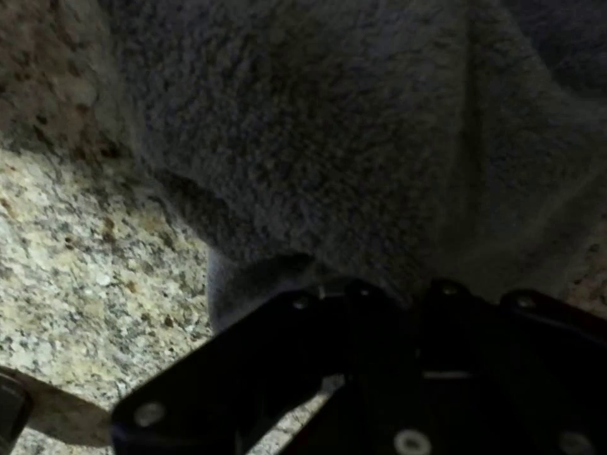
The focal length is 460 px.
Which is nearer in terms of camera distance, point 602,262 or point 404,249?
point 404,249

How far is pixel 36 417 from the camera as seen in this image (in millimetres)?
386

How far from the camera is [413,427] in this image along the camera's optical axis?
0.072m

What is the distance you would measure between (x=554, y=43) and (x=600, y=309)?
0.210 m

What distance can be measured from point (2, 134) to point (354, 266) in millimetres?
210

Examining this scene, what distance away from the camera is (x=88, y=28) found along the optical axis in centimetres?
21.2

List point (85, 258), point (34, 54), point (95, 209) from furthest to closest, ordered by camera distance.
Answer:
point (85, 258) > point (95, 209) > point (34, 54)

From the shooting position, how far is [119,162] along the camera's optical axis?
0.824 ft

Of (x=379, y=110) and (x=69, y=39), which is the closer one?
(x=379, y=110)

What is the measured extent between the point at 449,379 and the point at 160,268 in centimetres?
23.3

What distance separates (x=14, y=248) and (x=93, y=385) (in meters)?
0.137

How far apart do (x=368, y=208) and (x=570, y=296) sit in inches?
9.82

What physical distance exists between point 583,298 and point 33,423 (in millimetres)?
441

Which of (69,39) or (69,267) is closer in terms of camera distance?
(69,39)

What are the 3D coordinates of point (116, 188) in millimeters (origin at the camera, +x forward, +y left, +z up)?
(261, 106, 22)

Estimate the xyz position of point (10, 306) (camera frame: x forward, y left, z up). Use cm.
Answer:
(31.2, 19.8, -5.4)

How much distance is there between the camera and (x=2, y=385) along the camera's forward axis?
1.107 ft

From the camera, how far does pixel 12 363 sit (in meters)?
0.347

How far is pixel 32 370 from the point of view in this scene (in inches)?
13.81

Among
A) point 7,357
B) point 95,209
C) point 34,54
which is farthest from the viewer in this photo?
point 7,357

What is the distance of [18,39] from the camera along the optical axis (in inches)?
8.43

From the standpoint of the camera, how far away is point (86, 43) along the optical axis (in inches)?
8.49

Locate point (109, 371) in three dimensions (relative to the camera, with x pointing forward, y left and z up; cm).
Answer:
(35.3, 14.9, -11.0)
